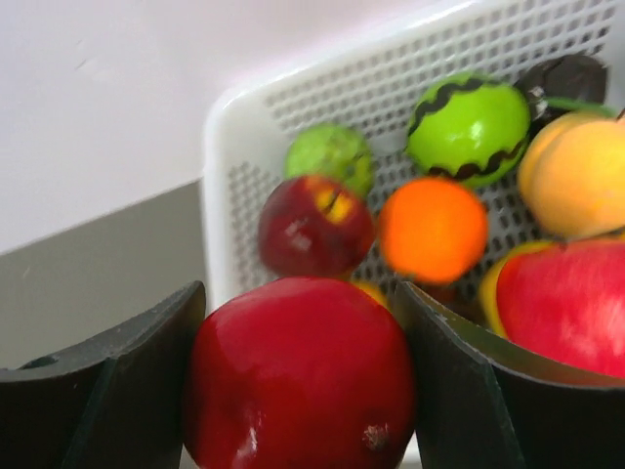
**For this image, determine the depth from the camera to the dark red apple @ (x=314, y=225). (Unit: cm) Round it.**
23 centimeters.

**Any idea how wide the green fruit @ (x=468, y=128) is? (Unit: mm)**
78 millimeters.

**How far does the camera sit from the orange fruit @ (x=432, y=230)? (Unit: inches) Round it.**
10 inches.

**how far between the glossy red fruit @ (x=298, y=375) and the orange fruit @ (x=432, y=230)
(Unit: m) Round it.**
0.17 meters.

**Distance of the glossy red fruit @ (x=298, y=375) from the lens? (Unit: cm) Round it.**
10 centimeters.

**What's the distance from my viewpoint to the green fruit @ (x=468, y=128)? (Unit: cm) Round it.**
24 centimeters.

